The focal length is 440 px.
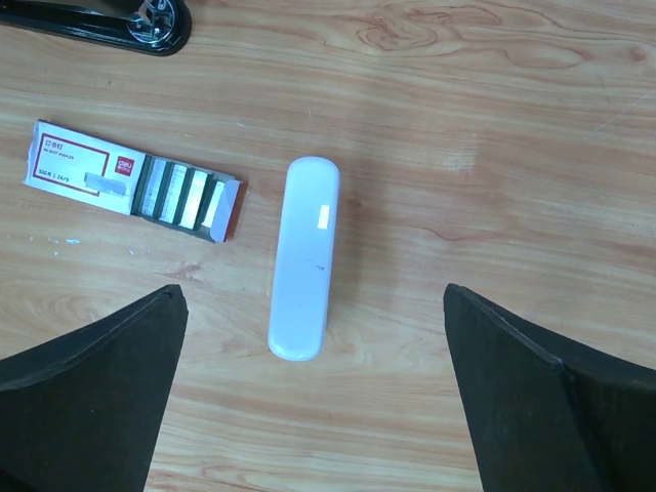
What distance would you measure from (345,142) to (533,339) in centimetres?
19.0

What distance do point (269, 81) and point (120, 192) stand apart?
0.109 m

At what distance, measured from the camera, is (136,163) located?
0.829 ft

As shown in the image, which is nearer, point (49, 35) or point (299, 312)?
point (299, 312)

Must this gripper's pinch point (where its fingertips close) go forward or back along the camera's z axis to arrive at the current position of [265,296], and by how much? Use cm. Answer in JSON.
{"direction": "forward", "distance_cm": 12.2}

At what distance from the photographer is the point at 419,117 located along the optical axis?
10.24 inches

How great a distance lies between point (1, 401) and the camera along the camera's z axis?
0.062 metres

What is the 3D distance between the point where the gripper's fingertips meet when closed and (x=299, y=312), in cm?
6.5

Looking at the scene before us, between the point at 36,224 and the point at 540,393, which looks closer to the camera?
the point at 540,393

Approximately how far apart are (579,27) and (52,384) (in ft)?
0.995

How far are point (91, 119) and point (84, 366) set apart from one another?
8.89 inches

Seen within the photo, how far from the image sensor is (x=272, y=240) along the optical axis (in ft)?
0.878

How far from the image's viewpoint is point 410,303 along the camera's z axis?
0.271m

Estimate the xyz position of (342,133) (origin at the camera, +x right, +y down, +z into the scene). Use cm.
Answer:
(0.9, -6.7, 26.1)

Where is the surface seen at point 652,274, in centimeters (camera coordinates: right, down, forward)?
(19.5, 1.7, 26.8)

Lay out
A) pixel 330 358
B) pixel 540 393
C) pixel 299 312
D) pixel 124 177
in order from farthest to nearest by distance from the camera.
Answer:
pixel 330 358
pixel 124 177
pixel 299 312
pixel 540 393

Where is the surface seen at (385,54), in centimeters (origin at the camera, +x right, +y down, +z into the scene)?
(3.4, -11.2, 25.7)

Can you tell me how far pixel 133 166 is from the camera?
0.829 feet

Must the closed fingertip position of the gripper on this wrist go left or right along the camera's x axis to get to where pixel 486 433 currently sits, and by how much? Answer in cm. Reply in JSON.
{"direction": "right", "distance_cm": 5.1}

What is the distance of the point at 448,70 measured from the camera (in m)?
0.257

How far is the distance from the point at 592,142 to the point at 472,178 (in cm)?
7.3

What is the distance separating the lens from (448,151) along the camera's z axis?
0.262 m

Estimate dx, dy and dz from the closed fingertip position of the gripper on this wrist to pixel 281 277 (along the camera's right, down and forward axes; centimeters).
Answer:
(-1.2, -0.2, 6.4)

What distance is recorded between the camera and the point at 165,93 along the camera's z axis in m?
0.260

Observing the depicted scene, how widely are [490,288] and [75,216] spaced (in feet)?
0.851

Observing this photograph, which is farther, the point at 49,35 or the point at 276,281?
the point at 49,35

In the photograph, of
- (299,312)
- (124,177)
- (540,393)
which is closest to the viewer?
(540,393)
